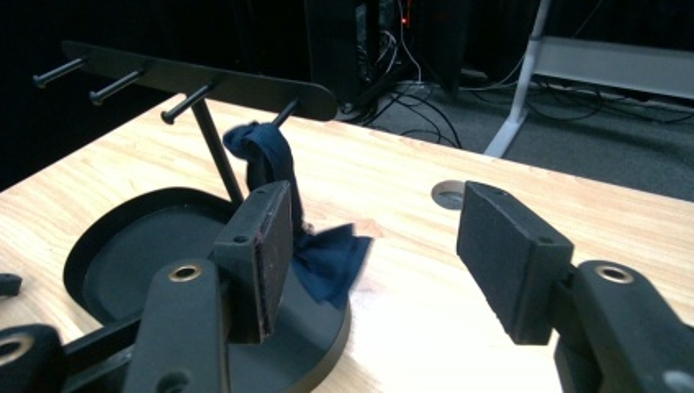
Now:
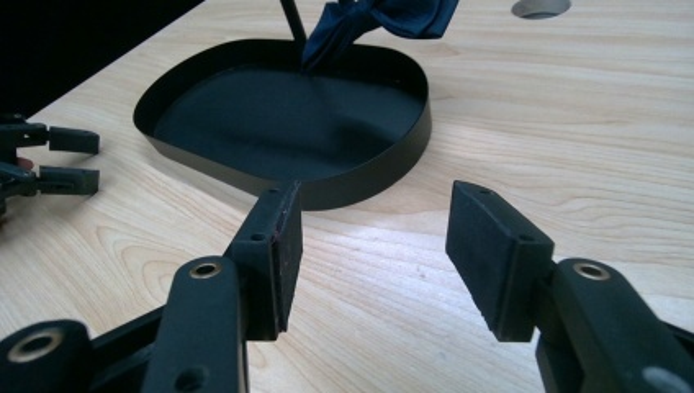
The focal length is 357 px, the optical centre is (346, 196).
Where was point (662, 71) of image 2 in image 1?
hidden
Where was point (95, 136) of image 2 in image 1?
[18, 280]
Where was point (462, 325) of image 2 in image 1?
out of view
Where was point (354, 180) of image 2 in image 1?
out of view
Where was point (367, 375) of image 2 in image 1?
out of view
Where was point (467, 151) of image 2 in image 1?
[376, 360]
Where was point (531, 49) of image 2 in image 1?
[441, 244]
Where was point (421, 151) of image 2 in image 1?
[337, 356]
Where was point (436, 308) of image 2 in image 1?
out of view
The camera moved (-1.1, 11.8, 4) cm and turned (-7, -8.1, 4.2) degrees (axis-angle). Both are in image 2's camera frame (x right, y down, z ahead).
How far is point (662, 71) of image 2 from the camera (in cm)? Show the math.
Match in image 1: hidden, so can't triangulate
Estimated depth ≈ 24.0 cm
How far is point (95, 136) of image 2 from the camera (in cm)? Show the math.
Match in image 1: (18, 280)
Lens distortion: small
Without the rotation = (18, 280) rotated by (7, 8.1, -4.2) degrees = (111, 248)
Shift in y = 248 − 136 = 112 px
Pixels from centre = 248 − 196 = 52 px
Depth = (focal length × move down − pixels from centre × move ahead) ÷ shift = (357 × 11.8 − 52 × 4) ÷ 112 = (4212.6 − 208) ÷ 112 = 4004.6 ÷ 112 = 35.8 cm
